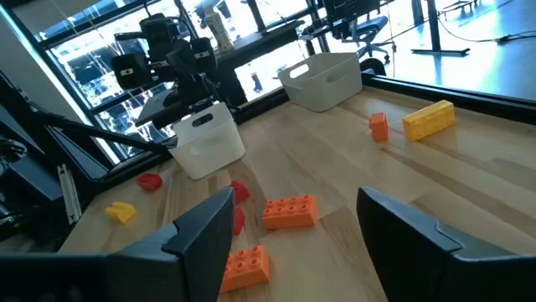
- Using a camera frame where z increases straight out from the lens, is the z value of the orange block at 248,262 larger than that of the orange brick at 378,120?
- No.
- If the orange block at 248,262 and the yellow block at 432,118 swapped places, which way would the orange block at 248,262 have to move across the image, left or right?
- Right.
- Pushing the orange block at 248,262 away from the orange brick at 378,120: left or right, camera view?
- Left.
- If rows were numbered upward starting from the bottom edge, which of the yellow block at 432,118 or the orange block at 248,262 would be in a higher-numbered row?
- The yellow block.
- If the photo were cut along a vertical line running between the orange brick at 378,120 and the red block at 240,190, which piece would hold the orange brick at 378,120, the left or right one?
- Right.
